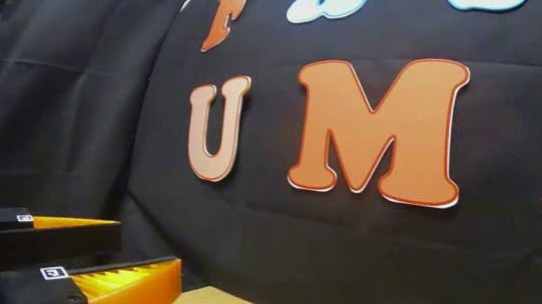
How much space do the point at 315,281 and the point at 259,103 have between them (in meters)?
0.476

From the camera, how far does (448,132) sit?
0.498 m

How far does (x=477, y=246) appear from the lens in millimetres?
448

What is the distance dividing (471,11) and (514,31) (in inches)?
3.70

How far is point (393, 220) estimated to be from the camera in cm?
55.0

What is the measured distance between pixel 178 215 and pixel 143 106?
19.98 inches

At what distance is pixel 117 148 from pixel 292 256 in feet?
2.681

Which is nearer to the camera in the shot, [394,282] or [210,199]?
[394,282]

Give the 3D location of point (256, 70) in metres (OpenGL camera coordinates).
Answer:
(-0.046, 0.232, -0.812)

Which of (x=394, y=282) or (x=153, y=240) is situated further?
(x=153, y=240)

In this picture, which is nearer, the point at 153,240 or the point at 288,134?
the point at 288,134

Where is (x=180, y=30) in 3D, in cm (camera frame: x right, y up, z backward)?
(-36.3, 51.3, -111.6)

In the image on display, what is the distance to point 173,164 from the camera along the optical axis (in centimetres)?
100.3

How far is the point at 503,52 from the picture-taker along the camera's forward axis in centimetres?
45.0

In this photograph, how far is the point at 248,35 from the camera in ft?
2.842

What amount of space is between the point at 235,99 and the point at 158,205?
0.494 metres

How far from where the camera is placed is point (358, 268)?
59.0 centimetres

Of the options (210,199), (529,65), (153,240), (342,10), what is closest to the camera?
(529,65)

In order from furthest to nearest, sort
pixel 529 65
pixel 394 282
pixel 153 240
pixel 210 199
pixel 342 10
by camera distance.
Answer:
pixel 153 240, pixel 210 199, pixel 342 10, pixel 394 282, pixel 529 65

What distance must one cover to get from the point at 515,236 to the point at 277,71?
0.635 metres

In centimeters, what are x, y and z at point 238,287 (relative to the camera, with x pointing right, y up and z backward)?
(-10.3, -39.1, -80.9)

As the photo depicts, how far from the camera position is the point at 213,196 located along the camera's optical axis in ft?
2.852

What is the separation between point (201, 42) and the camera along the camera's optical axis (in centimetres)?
101.1
